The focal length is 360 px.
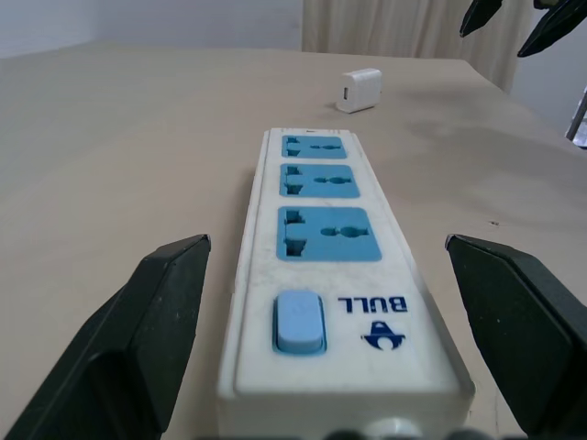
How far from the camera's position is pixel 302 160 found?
182mm

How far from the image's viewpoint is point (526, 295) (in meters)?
0.07

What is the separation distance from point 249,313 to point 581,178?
0.27 m

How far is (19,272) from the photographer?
0.16 meters

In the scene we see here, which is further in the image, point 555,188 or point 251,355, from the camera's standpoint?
point 555,188

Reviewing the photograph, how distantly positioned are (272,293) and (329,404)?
31mm

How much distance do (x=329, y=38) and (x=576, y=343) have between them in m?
1.16

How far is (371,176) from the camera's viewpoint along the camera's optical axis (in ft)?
0.56

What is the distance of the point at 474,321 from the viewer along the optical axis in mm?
89

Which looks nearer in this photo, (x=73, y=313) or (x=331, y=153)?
(x=73, y=313)

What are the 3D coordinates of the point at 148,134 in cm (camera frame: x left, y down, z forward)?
(12.2, -7.3, 30.2)

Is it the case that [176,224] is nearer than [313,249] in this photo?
No

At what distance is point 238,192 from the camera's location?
22.4 cm

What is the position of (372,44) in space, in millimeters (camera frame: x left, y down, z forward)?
(-237, -530, 1073)

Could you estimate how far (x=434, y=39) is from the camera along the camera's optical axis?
107.6 cm

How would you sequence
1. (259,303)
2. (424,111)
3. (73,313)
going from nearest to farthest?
1. (259,303)
2. (73,313)
3. (424,111)

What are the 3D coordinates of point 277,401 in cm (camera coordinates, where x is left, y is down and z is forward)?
(0.3, 3.8, 7.6)

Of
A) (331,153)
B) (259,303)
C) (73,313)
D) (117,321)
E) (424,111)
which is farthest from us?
(424,111)

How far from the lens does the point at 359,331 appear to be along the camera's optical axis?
87 mm

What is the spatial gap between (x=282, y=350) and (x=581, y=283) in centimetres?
15.2

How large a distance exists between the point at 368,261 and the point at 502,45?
1292 mm

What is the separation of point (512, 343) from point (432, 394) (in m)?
0.02

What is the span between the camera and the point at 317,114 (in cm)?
35.2
